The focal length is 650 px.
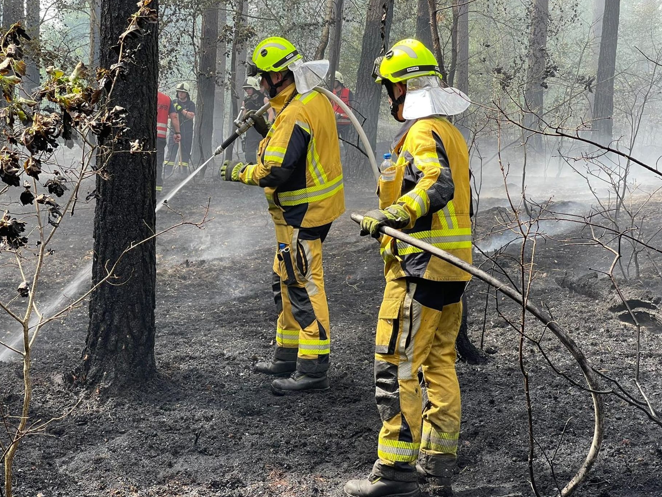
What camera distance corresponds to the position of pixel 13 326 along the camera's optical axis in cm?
632

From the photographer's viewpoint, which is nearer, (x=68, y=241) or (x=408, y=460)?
(x=408, y=460)

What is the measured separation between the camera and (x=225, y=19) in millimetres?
24936

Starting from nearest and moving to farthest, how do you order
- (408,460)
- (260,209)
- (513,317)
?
(408,460)
(513,317)
(260,209)

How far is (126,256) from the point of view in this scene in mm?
4274

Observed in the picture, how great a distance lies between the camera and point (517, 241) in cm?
828

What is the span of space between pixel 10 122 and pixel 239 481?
2.10m

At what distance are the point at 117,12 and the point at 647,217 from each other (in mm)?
8365

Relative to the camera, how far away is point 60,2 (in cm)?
1489

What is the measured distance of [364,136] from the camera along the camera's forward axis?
406cm

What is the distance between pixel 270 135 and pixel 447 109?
1629 mm

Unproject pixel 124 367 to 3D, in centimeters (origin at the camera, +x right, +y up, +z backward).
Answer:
(-137, -79, -433)

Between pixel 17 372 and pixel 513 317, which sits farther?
pixel 513 317

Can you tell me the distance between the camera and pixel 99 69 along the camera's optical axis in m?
2.89

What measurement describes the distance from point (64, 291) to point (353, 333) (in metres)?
3.52

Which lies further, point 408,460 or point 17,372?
point 17,372

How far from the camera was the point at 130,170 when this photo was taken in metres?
4.16

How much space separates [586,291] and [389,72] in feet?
12.9

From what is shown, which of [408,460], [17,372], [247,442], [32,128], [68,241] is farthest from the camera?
[68,241]

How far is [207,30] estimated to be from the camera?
47.1ft

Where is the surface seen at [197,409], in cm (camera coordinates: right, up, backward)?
(-87, -104, -422)

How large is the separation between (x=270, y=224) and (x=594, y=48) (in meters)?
27.5

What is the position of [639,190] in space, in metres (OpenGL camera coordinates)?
(5.91, 1.11, -12.43)
